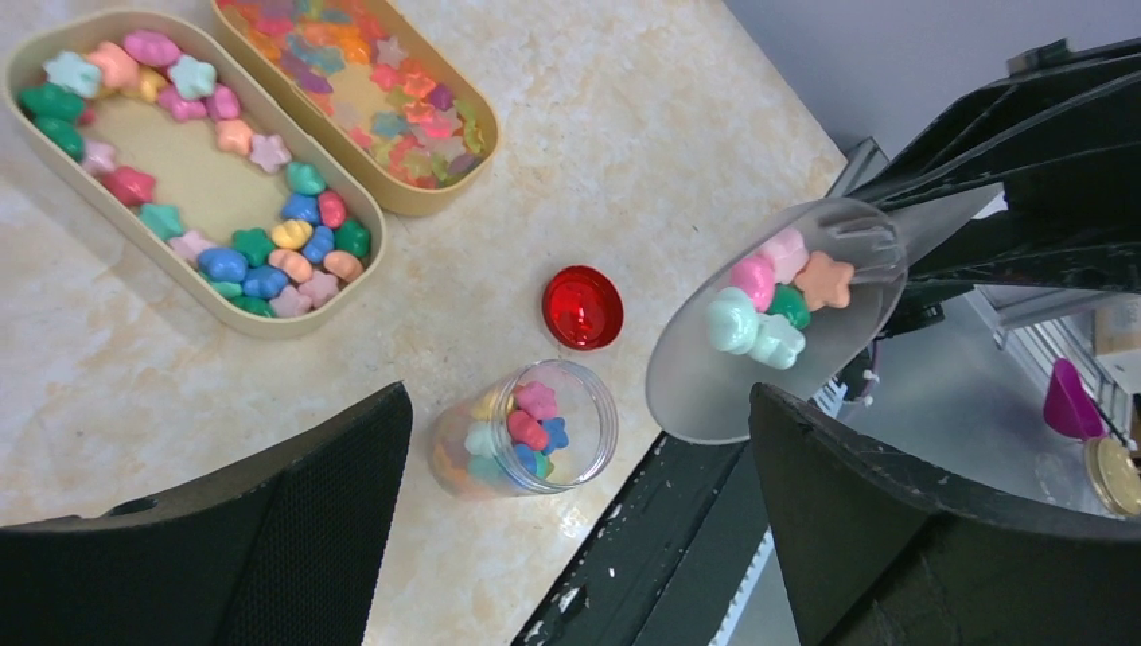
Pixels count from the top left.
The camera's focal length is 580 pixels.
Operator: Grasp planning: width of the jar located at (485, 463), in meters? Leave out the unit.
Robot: 0.058
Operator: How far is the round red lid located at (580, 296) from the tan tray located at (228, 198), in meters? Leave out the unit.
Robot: 0.238
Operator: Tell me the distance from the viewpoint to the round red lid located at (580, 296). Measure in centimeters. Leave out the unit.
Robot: 44.2
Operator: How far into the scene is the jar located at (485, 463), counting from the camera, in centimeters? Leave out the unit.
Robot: 29.5
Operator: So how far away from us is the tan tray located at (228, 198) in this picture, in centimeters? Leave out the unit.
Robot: 33.8
